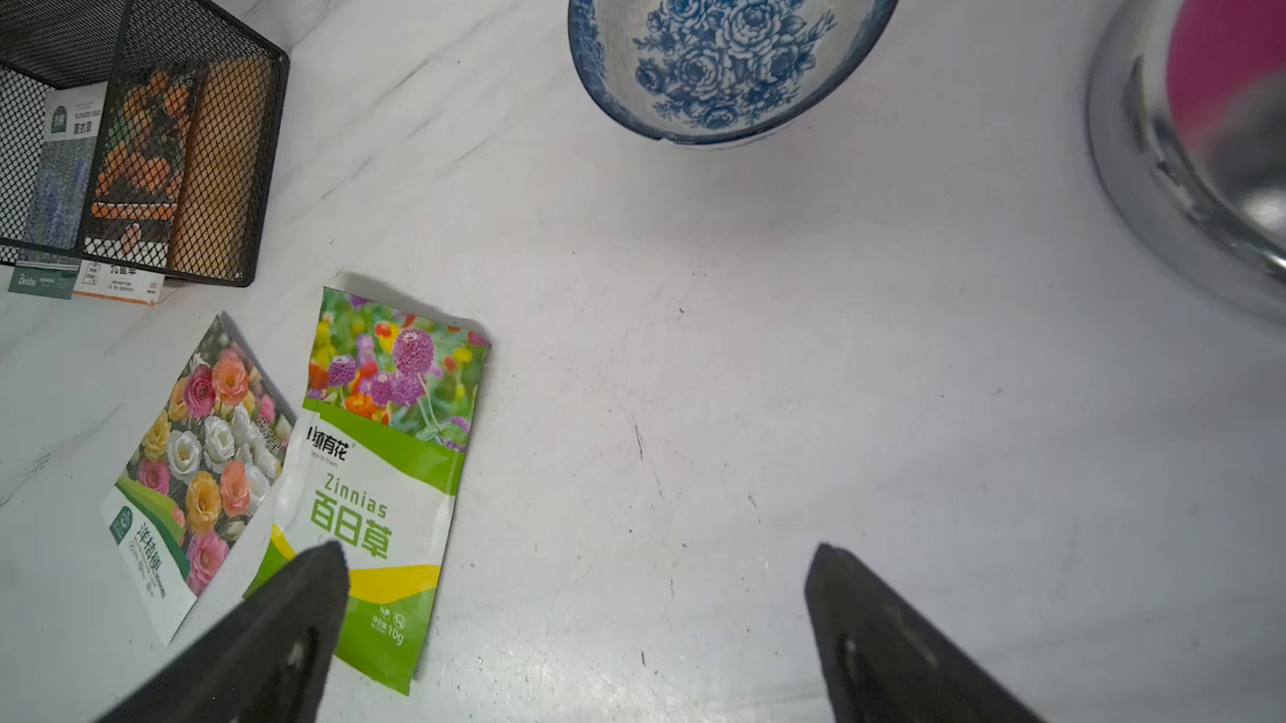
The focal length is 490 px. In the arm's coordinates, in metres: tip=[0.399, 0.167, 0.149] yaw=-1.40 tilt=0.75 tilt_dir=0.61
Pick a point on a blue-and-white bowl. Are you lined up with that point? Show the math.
Blue-and-white bowl: at (735, 2)
Going straight down, the gripper lands at: (693, 480)
Error right in the picture ≈ 0.030 m
Error up in the picture ≈ 0.197 m
Picture right, in the arm's axes = (cos(yaw), sin(yaw)) = (cos(-1.40), sin(-1.40)) = (0.170, -0.985)
Picture up, in the arm's axes = (-sin(yaw), cos(yaw)) = (0.985, 0.170)
Move = error right * picture right + error up * picture up = 0.030 * (0.170, -0.985) + 0.197 * (0.985, 0.170) = (0.199, 0.004) m
Goal = tip + move = (0.399, 0.167) + (0.199, 0.004) = (0.598, 0.171) m
Distance to move = sqrt(0.199^2 + 0.004^2) = 0.199 m
Lined up (within 0.02 m)? 0.199 >= 0.02, so no
